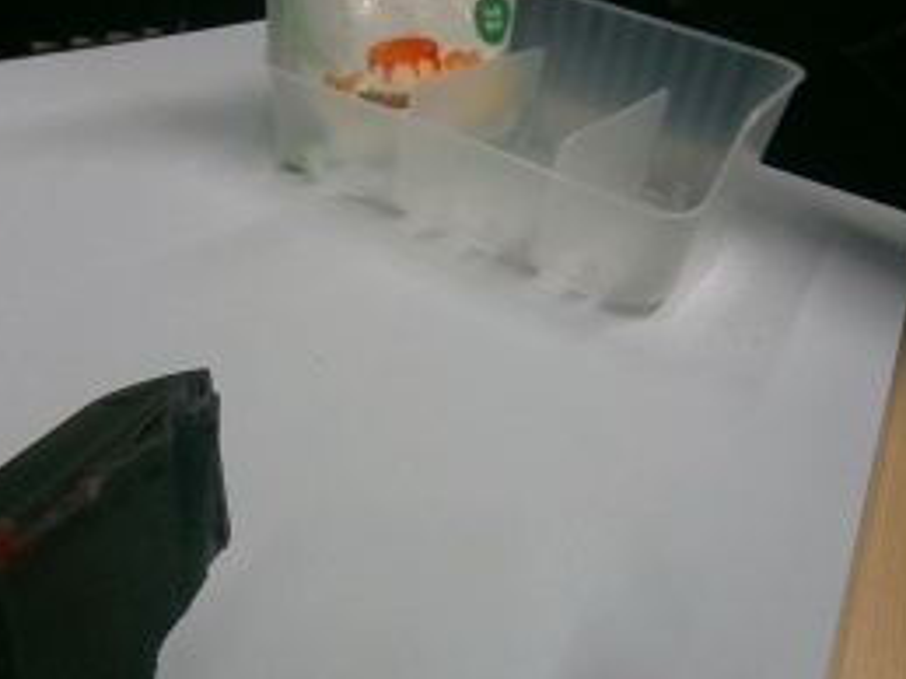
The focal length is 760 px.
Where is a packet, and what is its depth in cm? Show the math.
Location: (397, 19)
Edge pixels: (288, 33), (508, 33)
Apparent span = 508 - 288 = 220 px
Real span ~ 11.6 cm
Depth = focal length * real span / apparent span = 760 * 11.6 / 220 = 40.1 cm
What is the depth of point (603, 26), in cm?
40.1
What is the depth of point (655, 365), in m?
0.304
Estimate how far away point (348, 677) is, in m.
0.178
